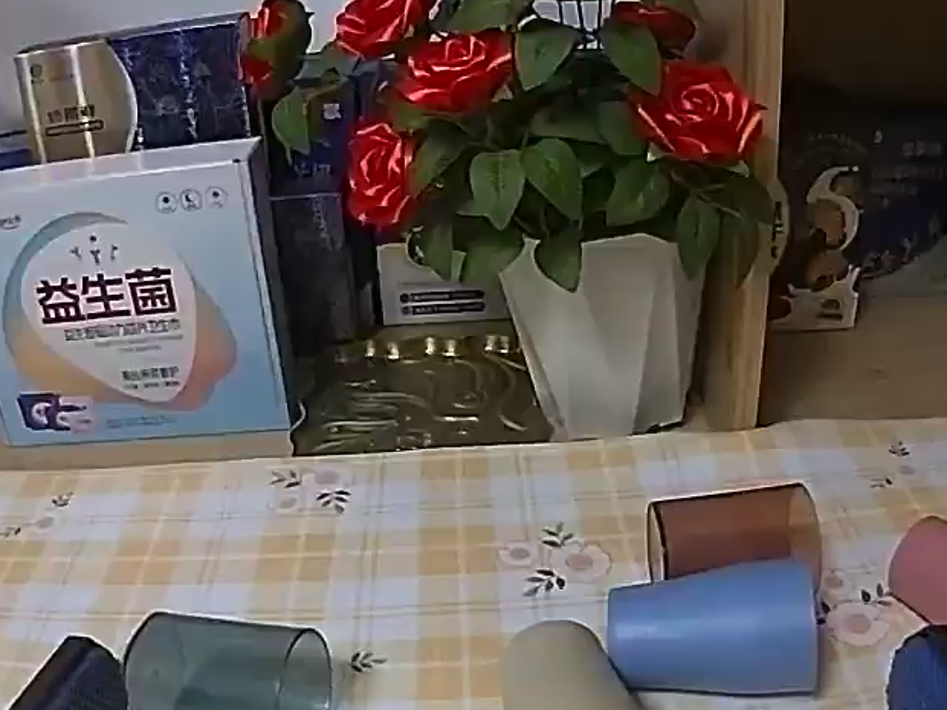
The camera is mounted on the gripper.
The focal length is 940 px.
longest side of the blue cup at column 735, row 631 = 4.2 inches
